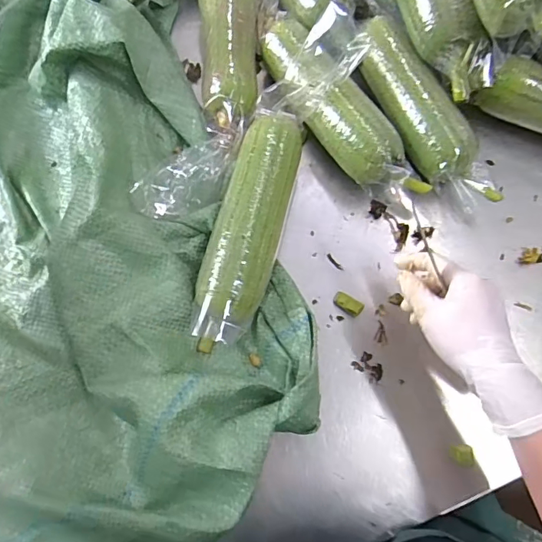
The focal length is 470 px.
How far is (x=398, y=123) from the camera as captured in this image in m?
0.48

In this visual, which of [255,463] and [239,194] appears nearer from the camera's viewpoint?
[255,463]

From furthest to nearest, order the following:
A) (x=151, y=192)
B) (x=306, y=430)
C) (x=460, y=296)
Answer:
1. (x=151, y=192)
2. (x=306, y=430)
3. (x=460, y=296)

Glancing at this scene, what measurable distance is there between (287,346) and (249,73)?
0.28 meters

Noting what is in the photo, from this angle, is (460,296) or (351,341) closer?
(460,296)

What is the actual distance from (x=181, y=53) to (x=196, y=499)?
0.47 m

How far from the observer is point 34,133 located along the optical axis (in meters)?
0.52

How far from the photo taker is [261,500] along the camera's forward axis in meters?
0.45

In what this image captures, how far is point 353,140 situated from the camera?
458 mm

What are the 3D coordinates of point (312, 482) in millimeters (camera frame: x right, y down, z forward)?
(40, 202, 450)

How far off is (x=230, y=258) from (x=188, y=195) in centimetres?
9.8

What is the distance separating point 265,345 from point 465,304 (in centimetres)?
18.4

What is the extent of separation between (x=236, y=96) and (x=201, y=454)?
0.34 m

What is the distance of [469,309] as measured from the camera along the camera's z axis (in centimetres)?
35.5

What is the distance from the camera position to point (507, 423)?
1.066ft

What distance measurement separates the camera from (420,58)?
0.48 m

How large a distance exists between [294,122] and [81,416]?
351 mm

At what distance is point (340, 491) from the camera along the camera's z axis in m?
0.45

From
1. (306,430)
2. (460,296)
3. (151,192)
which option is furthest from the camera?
(151,192)

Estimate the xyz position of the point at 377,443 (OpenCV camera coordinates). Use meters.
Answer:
(0.101, 0.165, 0.449)

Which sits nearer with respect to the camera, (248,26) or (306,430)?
(306,430)

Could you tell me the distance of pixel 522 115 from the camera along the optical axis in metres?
0.48

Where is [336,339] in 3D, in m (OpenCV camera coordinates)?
(0.067, 0.070, 0.478)
